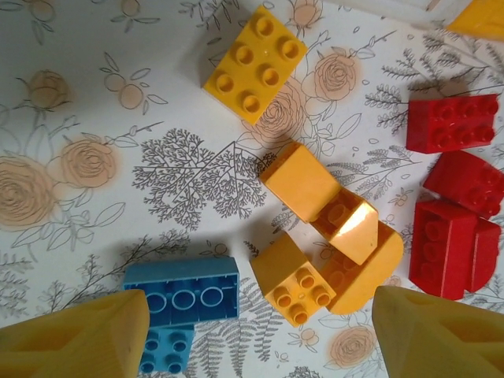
**Question:** Where the yellow brick at 264,54 is the reference, is the blue brick at 187,291 right or left of it in the photo?
**Answer:** left

**Question:** Is the yellow brick at 264,54 less than 1 cm wide from edge to edge? Write 1 for yes and 0 for no.
**Answer:** 0

**Question:** To head to the blue brick at 187,291, should the yellow brick at 264,54 move down or up in the image?
**Answer:** down

